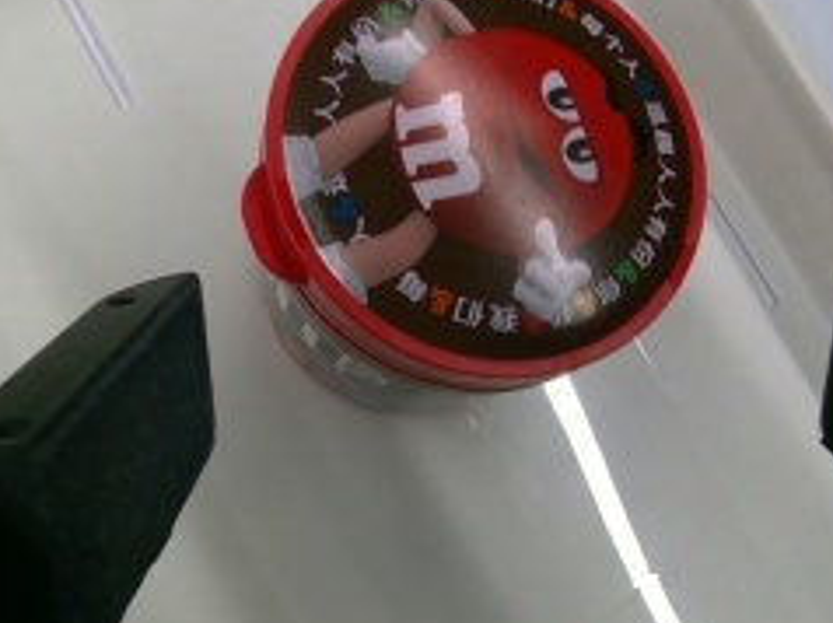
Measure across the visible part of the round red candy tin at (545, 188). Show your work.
Actual span ≈ 6.3 cm
Edges: (268, 116), (698, 228)
Span in pixels = √((698 − 268)² + (228 − 116)²) = 444 px
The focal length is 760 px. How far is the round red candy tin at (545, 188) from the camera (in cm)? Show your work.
Depth = focal length × actual span / span in pixels = 760 × 6.3 / 444 = 10.8 cm
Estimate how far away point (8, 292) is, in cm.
15.7
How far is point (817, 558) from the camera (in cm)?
18.8
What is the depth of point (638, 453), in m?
0.184
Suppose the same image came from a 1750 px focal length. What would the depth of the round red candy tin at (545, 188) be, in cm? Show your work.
Depth = focal length × actual span / span in pixels = 1750 × 6.3 / 444 = 24.8 cm
